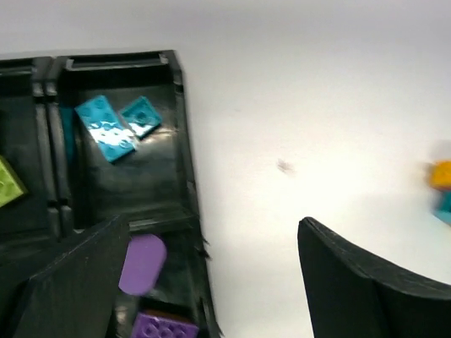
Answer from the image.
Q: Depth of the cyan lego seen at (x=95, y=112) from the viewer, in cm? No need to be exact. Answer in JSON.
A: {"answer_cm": 34}
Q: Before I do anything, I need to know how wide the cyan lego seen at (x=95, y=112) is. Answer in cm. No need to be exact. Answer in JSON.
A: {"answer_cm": 3}
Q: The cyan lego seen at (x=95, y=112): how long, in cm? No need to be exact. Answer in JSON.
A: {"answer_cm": 7}
